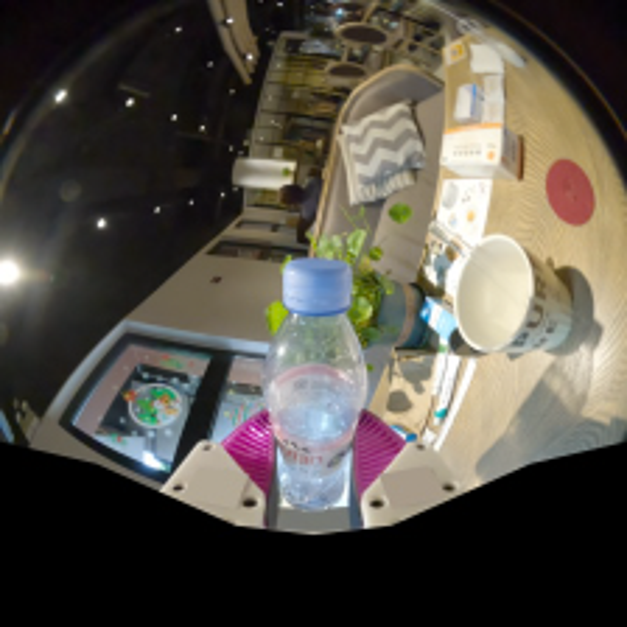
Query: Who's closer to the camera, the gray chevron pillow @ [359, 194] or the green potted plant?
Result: green potted plant
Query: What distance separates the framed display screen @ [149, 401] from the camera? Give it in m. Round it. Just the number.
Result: 1.20
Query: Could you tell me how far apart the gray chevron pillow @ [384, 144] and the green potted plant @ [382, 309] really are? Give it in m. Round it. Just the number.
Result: 0.93
